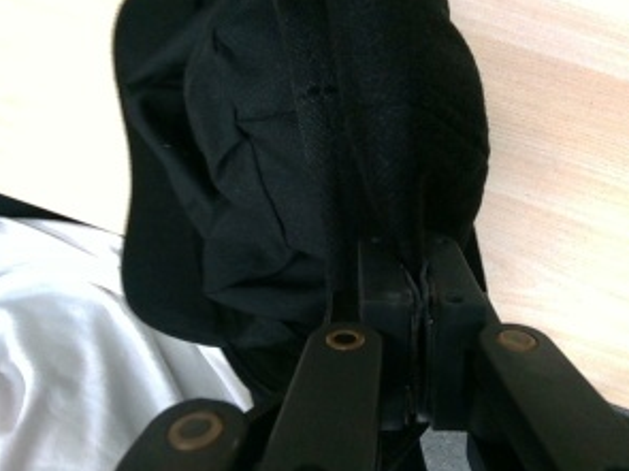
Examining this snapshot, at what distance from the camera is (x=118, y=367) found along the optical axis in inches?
15.21

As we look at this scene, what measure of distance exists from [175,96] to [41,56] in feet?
0.342

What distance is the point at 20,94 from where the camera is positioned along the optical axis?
1.080ft

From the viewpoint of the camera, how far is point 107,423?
36.0 centimetres

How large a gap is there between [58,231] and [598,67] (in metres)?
0.410

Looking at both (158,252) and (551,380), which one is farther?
(158,252)

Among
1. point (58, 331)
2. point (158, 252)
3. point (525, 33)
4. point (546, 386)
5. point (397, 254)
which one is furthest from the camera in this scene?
point (58, 331)

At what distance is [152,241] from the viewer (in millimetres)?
318

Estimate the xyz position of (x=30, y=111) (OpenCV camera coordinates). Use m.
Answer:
(-0.189, -0.083, 0.331)

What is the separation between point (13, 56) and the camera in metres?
0.323

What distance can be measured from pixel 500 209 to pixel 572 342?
0.100 meters

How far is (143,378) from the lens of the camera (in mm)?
386

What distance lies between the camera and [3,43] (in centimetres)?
32.2

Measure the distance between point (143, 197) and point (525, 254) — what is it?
0.804 feet

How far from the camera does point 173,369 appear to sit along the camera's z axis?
0.396 m

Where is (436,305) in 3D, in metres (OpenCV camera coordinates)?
(0.021, 0.012, 0.079)

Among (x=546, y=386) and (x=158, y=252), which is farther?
(x=158, y=252)
